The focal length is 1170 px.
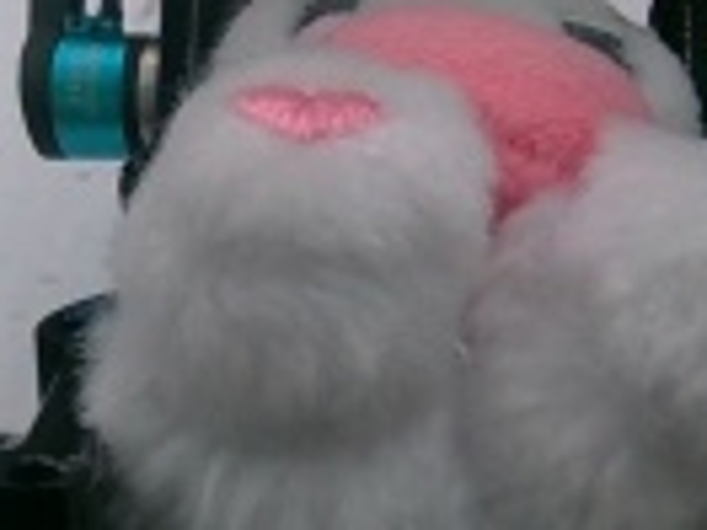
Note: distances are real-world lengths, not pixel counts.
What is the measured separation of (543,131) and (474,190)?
0.034 ft

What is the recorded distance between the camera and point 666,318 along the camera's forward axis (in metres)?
0.07

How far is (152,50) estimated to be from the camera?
0.14 metres

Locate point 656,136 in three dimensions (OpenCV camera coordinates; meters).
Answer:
(0.022, -0.009, 0.088)

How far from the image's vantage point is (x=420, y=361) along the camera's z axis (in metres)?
0.08

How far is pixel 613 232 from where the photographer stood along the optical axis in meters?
0.08

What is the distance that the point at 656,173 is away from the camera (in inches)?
3.25

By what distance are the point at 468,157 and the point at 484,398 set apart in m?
0.02

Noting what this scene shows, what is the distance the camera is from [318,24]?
4.12 inches

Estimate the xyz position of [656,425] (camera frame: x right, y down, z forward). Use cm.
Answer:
(1.9, 1.0, 7.4)

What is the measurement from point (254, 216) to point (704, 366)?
0.097ft

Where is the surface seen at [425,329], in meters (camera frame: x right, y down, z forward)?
(0.005, 0.004, 0.077)

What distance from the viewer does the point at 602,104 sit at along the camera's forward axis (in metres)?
0.09

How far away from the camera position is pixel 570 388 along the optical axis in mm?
75

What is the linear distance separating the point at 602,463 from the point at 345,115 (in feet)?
0.09

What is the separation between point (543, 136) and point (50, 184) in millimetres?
269

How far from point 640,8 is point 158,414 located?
37.1 cm

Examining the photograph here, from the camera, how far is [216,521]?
0.08 metres
